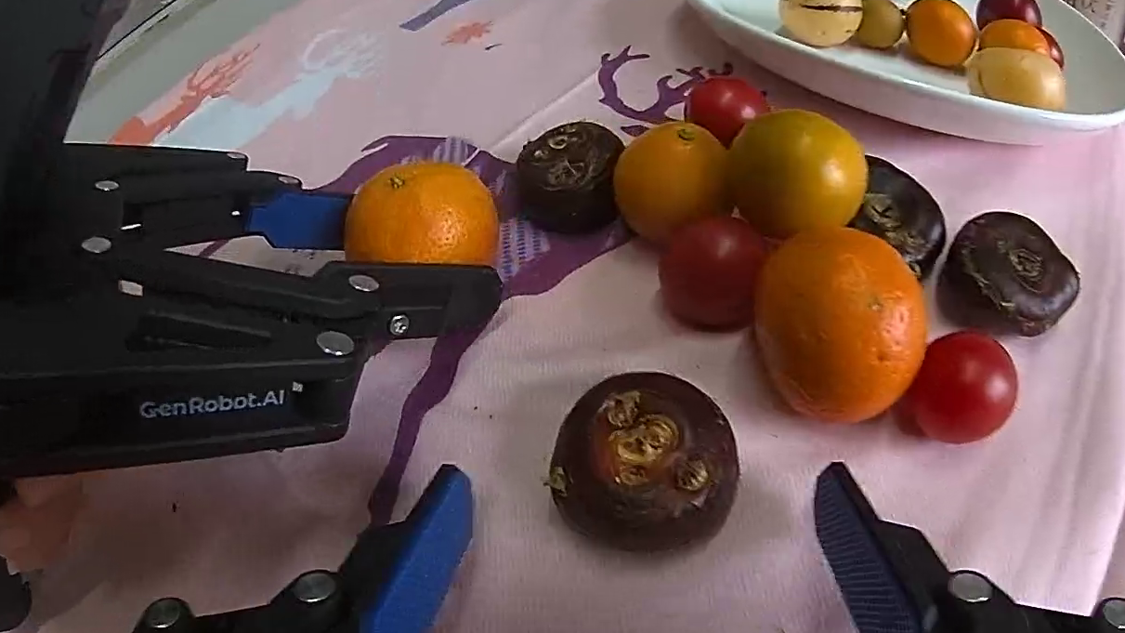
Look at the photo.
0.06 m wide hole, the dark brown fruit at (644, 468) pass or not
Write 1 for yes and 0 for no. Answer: 1
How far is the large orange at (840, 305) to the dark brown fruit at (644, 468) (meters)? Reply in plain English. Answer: Close to 0.052 m.
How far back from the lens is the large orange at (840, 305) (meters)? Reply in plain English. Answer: The camera is 0.112 m from the large orange at (840, 305).
